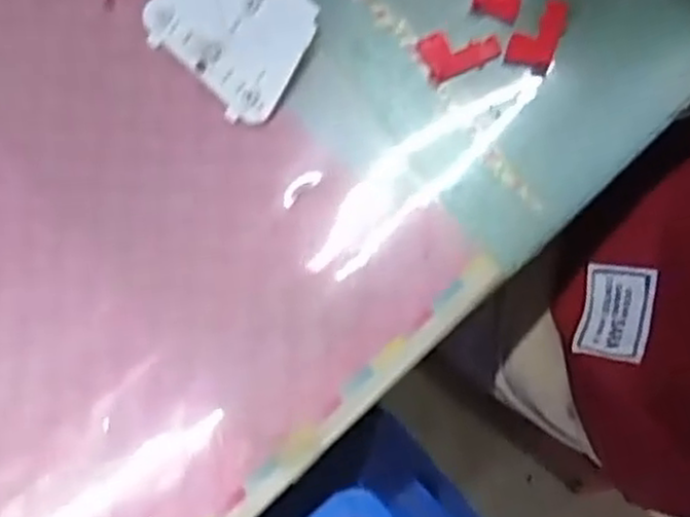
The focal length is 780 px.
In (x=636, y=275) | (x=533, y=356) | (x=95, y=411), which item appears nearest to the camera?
(x=95, y=411)

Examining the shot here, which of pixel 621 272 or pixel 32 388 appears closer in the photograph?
pixel 32 388

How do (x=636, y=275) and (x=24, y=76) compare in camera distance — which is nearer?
(x=24, y=76)

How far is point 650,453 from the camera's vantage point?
1.475 ft

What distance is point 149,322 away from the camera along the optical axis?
14.79 inches

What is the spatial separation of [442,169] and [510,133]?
3.8 centimetres

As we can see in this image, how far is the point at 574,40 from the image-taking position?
1.243ft

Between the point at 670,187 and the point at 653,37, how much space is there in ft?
0.34

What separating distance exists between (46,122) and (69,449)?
0.16 meters

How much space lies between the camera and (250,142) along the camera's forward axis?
385 mm

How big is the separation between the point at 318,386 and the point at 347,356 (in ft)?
0.06

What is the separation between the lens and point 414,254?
376mm

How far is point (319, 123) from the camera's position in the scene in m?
0.39

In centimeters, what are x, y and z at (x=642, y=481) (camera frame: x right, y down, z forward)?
(18.2, 13.6, 47.2)

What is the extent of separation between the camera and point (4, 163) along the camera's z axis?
394 millimetres

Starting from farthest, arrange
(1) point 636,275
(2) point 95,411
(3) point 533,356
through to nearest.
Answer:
(3) point 533,356 > (1) point 636,275 > (2) point 95,411

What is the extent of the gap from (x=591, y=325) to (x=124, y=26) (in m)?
0.31

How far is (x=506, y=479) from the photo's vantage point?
1086 mm

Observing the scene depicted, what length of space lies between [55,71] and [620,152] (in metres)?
0.29

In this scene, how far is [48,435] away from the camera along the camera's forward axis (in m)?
0.37

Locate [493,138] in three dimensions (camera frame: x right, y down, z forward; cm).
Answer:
(7.3, -5.9, 37.7)

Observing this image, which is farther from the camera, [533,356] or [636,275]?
[533,356]

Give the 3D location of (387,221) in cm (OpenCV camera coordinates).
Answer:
(2.1, -1.8, 37.9)
